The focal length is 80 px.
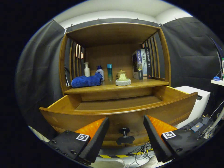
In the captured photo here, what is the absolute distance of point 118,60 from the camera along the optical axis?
0.593m

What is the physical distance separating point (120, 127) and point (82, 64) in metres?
0.544

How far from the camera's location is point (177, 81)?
2.712ft

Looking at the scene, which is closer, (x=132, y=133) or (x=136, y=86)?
(x=132, y=133)

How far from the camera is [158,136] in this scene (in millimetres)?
56

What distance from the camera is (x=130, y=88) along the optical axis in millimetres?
293

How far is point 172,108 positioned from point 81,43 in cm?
64.8

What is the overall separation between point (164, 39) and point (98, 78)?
1.341 feet

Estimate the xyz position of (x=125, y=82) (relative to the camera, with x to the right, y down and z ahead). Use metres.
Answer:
(0.056, -0.008, 0.319)

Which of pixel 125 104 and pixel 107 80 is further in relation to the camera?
pixel 107 80

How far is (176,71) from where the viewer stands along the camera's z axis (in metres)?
0.825

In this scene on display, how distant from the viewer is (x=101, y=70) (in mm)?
543

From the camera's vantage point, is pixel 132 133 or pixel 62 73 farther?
pixel 62 73

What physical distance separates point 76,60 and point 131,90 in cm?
41.2

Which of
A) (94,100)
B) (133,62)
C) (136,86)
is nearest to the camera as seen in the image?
(136,86)

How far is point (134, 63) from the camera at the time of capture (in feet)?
1.742

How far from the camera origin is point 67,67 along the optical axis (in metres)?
0.964

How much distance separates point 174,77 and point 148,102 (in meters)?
0.941

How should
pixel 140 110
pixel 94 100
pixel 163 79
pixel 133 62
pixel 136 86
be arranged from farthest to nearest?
1. pixel 133 62
2. pixel 94 100
3. pixel 163 79
4. pixel 136 86
5. pixel 140 110

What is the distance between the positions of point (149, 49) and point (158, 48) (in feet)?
1.789

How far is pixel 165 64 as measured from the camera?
28.7 cm

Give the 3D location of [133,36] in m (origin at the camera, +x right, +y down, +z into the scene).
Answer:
(0.132, -0.379, 0.413)

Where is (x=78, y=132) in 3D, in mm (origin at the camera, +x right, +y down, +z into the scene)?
(-53, 76, 79)
